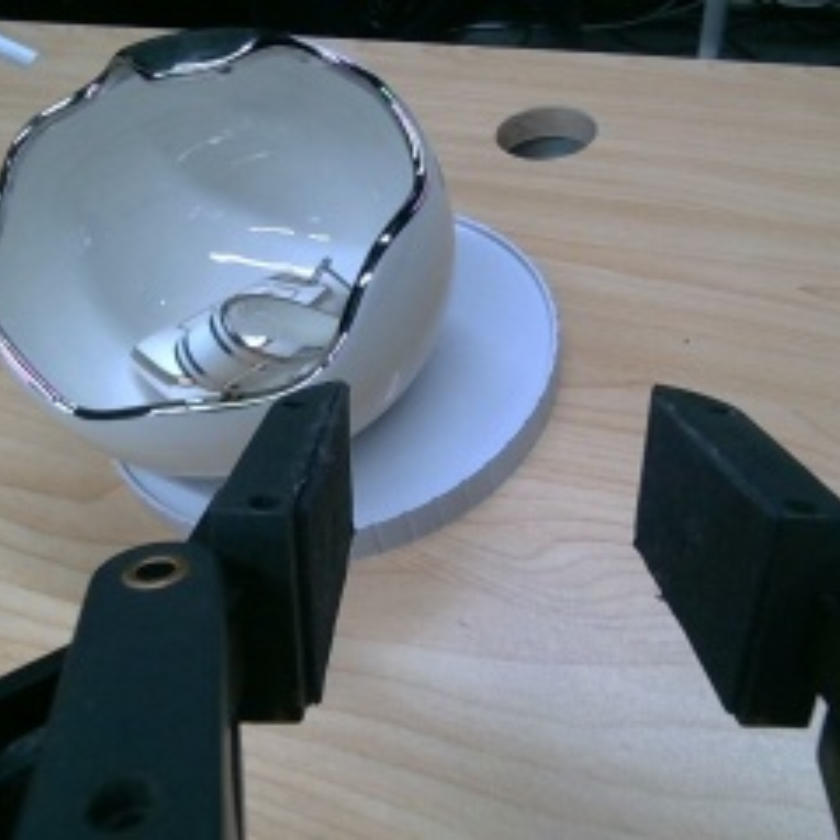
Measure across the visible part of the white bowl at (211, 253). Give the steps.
True span ~ 12.3 cm
Edge pixels: (35, 397), (408, 114)
Apparent span = sqrt((408 - 35)**2 + (397 - 114)**2) = 468 px
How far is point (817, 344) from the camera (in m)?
0.26
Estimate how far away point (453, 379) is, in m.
0.26
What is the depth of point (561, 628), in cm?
21.1
